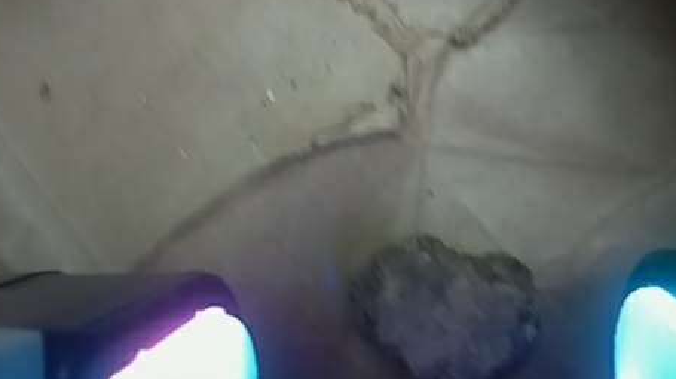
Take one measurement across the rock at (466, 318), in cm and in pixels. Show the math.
Actual size ≈ 3.1 cm
Edge pixels: (379, 254), (523, 360)
Size in pixels = √((523 − 379)² + (360 − 254)²) = 179 px
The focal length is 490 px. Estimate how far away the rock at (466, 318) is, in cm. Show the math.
Distance from the camera = focal length × actual size / size in pixels = 490 × 3.1 / 179 = 8.5 cm
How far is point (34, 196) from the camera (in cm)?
10.9
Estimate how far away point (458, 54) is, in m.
0.106
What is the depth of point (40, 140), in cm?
11.0
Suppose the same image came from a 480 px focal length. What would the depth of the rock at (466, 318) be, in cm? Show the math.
Distance from the camera = focal length × actual size / size in pixels = 480 × 3.1 / 179 = 8.3 cm
